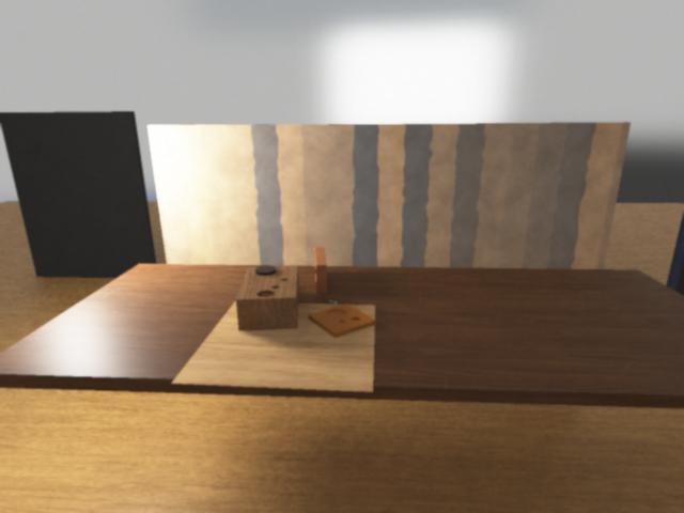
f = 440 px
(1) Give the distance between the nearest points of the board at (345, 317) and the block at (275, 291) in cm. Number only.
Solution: 2.4
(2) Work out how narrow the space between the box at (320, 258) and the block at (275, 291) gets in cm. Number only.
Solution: 4.4
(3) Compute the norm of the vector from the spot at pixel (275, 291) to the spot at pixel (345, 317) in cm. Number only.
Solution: 16.1
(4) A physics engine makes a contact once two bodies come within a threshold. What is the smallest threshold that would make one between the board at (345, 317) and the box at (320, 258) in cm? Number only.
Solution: 10.4
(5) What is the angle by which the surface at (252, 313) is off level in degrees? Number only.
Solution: 90
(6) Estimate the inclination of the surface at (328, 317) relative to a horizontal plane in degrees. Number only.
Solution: 6
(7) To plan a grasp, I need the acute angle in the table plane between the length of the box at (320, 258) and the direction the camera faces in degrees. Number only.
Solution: 4
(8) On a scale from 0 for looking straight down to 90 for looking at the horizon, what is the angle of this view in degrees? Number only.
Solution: 72
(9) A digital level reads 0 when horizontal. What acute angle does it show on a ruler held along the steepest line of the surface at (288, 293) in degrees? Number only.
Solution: 2
